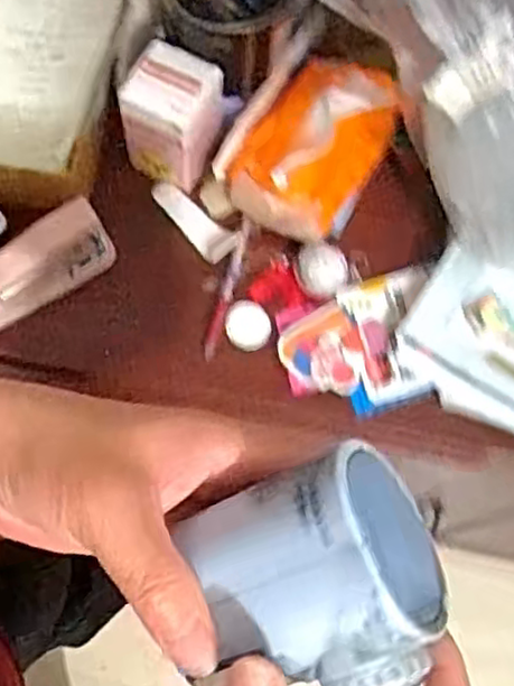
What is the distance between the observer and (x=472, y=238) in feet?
1.936

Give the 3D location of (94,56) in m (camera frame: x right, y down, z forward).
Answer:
(-0.132, -0.232, 0.624)

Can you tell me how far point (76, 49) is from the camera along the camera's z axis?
0.629 meters

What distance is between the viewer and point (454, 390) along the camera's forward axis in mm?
606

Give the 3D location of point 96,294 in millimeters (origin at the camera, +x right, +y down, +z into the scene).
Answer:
(-139, -42, 672)

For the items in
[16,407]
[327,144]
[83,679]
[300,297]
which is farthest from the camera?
[83,679]

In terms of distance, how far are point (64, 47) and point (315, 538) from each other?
0.531 metres

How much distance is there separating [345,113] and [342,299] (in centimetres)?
14.2

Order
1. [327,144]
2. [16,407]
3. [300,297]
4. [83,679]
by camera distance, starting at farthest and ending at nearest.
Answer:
[83,679] > [300,297] > [327,144] > [16,407]

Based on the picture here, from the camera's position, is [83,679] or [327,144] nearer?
[327,144]

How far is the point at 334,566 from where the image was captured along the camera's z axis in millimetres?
223

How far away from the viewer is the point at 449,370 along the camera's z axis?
0.598 m

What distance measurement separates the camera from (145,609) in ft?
0.773

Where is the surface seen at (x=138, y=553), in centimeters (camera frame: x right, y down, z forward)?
(-3.6, 6.3, 23.6)

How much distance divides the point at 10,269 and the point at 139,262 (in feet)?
0.382

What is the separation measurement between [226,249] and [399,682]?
43.9 centimetres

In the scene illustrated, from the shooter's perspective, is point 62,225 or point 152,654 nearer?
point 62,225

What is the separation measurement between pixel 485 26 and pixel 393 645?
1.102 ft

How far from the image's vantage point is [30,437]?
0.815 feet

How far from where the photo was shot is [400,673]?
0.743 feet

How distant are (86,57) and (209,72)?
112 millimetres

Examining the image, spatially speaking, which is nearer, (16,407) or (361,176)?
(16,407)

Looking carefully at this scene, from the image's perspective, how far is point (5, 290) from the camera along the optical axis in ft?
1.972
